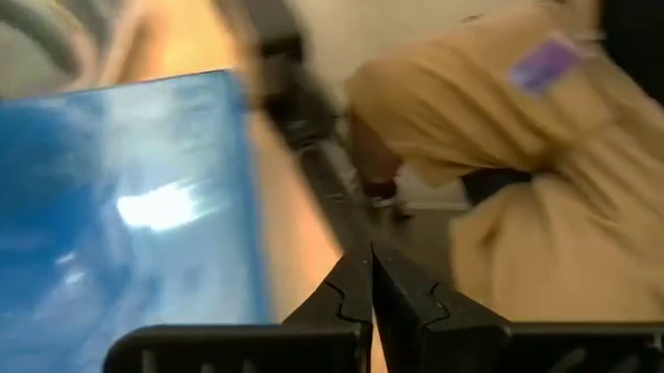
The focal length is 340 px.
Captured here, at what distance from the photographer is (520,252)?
413 mm

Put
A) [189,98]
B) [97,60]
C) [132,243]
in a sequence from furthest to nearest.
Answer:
1. [97,60]
2. [189,98]
3. [132,243]

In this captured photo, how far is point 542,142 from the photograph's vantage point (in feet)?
1.45

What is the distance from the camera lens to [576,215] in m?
0.40

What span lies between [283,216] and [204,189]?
36mm

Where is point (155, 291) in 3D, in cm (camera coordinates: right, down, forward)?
(-6.3, 3.8, 12.1)

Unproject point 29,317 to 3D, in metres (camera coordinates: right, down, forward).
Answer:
(-0.104, 0.045, 0.116)

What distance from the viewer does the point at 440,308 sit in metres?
0.06

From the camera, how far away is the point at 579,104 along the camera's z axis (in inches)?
16.76

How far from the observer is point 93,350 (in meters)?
0.12

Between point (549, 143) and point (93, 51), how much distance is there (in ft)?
1.62

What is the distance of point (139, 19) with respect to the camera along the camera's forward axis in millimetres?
213

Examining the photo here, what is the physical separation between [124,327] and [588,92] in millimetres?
533

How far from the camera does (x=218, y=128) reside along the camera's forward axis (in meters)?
0.15

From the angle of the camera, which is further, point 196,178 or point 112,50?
point 112,50

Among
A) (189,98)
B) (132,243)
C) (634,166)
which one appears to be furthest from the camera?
(634,166)

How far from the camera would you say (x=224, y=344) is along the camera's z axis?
0.04 meters

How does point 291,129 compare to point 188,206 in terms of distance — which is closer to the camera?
point 188,206

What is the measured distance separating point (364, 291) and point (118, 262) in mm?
100

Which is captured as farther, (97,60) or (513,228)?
(513,228)

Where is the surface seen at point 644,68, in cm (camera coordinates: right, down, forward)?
(36.9, -14.0, 39.2)

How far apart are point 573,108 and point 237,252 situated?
47.3 centimetres

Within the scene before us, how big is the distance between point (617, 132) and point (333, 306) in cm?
51.3
